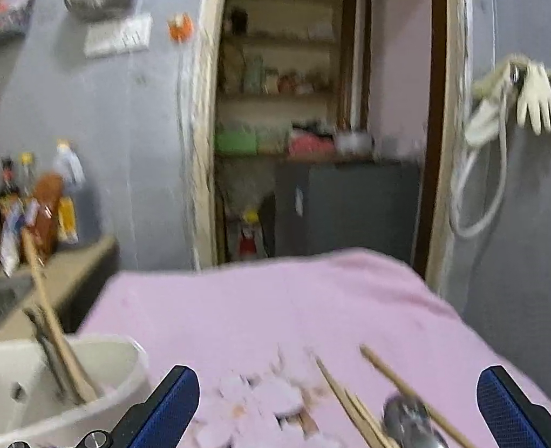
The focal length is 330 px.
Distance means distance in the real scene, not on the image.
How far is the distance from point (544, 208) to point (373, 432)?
789 mm

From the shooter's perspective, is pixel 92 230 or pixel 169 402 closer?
pixel 169 402

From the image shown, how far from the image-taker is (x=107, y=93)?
69.3 cm

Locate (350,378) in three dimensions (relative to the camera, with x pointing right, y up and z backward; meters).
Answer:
(0.068, -0.145, -0.282)

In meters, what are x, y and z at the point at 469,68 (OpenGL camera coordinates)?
(0.554, 0.503, -0.806)

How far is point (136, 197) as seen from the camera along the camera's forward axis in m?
0.77

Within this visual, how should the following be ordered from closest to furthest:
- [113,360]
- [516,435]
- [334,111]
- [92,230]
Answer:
[516,435], [113,360], [92,230], [334,111]

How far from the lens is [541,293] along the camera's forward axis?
653 millimetres

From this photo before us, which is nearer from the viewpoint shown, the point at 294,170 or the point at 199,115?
the point at 199,115

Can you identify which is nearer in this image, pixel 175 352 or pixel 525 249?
pixel 175 352

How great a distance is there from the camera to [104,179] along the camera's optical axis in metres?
0.74

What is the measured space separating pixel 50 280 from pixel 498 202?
43.48 inches

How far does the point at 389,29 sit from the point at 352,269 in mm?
1604

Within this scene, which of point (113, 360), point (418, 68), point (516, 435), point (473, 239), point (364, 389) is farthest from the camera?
point (418, 68)

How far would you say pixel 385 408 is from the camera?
217 millimetres

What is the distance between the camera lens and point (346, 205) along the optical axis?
124.4 cm

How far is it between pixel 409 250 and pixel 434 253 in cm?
37.5

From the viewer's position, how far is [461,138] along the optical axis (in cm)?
83.9

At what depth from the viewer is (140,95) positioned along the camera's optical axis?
712mm

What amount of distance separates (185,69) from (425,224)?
0.86 meters

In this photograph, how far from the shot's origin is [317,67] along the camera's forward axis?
2.04 meters

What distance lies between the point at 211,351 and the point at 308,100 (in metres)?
2.00

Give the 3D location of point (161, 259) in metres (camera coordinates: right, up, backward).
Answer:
(-0.296, -0.082, -0.815)
